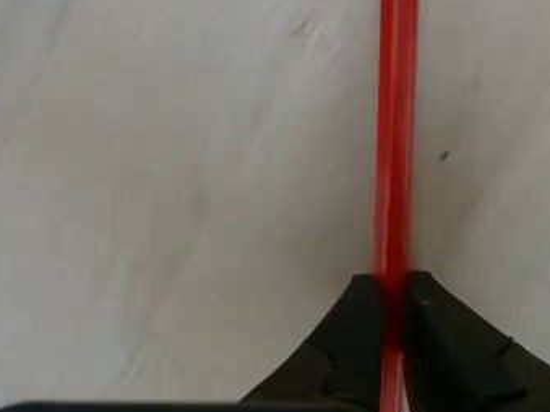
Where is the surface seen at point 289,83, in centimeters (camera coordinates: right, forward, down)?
(0.3, 11.1, -2.6)

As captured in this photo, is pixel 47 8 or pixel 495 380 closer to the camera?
pixel 495 380

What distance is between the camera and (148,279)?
12.0 centimetres

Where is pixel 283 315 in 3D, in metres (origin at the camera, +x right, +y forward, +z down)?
(0.002, 0.116, 0.024)

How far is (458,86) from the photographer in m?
0.106

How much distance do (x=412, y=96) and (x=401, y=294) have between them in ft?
0.133

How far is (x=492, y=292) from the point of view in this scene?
0.357ft

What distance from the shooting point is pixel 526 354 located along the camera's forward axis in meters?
0.068

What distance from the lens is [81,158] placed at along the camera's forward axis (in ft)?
0.391

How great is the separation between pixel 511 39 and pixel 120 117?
0.084 meters

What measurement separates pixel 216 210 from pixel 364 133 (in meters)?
0.036

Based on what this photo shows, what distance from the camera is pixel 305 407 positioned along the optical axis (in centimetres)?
3.6

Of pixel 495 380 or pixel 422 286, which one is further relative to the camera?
pixel 422 286

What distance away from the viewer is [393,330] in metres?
0.088

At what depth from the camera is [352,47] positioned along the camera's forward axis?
0.355 feet

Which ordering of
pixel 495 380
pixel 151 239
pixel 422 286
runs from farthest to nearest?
1. pixel 151 239
2. pixel 422 286
3. pixel 495 380

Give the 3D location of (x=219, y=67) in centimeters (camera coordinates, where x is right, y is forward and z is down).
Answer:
(-1.1, 11.3, -2.9)

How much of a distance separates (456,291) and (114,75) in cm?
8.7

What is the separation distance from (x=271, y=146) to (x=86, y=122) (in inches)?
1.59

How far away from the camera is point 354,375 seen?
65mm

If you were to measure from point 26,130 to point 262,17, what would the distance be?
57mm

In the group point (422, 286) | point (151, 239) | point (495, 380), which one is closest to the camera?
point (495, 380)
